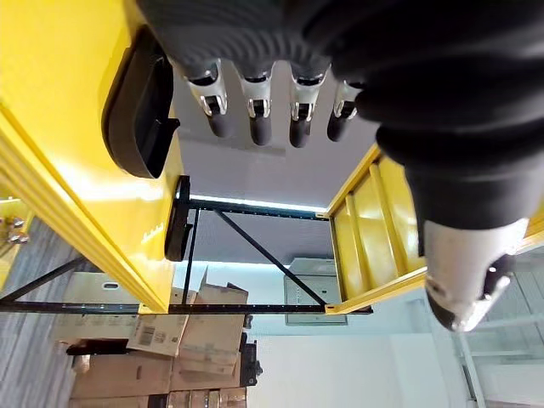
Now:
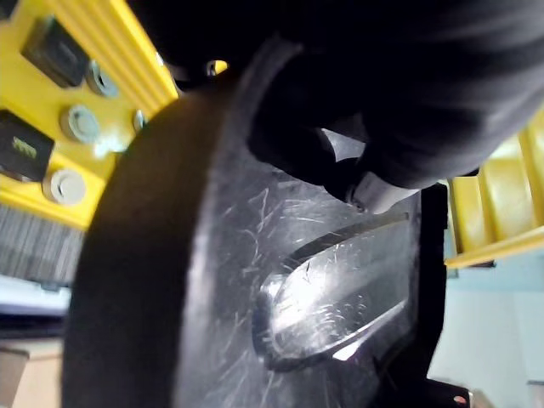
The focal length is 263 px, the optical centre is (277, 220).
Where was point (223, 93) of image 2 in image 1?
moved
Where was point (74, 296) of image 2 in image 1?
moved
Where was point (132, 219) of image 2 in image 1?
moved
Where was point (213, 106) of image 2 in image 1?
moved
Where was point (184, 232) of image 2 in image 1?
moved
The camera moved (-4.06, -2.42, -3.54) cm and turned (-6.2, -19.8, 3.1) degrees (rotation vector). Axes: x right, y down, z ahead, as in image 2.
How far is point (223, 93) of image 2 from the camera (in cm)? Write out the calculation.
Same point in image 1: it moved, so can't triangulate
Depth ≈ 7.4 cm
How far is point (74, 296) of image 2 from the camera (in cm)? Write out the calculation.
Same point in image 1: it moved, so can't triangulate
Depth ≈ 7.5 cm
